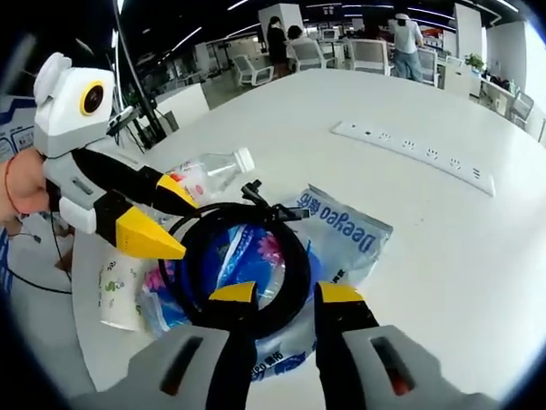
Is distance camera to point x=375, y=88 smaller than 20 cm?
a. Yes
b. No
b
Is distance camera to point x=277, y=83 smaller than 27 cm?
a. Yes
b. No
b
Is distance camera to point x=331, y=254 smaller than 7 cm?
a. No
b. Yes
a
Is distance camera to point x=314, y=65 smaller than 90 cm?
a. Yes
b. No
b
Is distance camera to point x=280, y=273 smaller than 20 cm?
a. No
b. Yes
b
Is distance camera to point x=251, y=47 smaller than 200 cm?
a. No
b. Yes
a
